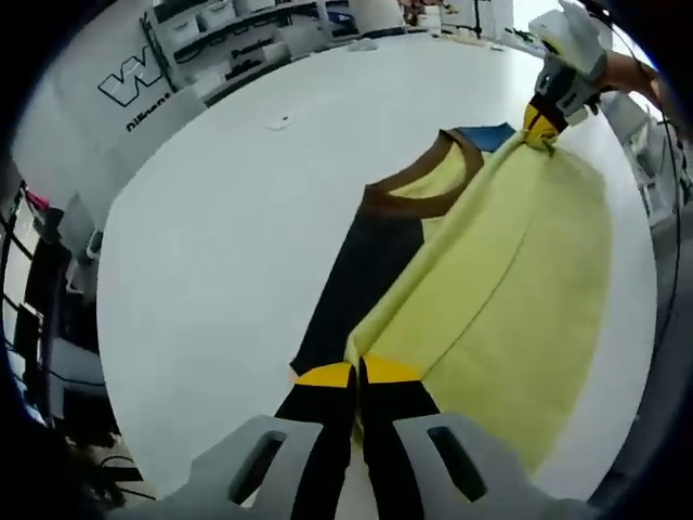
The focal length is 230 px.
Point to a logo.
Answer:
(135,77)

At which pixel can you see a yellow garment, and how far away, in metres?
(510, 282), 0.121 metres

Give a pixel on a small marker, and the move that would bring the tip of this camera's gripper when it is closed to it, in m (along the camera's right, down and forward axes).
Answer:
(280, 122), offset (-0.107, -0.262, 0.174)

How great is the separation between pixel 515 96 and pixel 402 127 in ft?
0.973

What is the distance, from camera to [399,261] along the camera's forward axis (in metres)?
0.143

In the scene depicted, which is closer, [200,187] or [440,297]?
[440,297]

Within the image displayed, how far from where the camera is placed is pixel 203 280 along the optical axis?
0.175m

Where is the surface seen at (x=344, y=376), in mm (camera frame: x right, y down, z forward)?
(-3, 52, 93)

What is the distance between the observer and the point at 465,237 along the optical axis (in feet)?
0.461

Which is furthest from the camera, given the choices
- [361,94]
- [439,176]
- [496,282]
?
[361,94]

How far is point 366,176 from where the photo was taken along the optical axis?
7.70 inches

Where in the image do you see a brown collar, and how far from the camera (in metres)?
(416, 194), 0.166 metres

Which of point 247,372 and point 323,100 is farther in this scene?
point 323,100

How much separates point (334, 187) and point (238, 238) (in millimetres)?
97

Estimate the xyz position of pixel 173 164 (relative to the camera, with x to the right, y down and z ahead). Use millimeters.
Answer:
(-385, -207, 354)

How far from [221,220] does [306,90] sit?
0.349m

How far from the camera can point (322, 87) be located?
364 millimetres

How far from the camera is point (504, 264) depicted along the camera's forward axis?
0.416 feet

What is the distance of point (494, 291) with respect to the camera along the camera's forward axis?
12.0 centimetres

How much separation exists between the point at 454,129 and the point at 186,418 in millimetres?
380

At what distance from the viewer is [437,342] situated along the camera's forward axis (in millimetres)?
115

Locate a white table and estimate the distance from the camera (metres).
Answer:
(237, 216), 0.205 metres
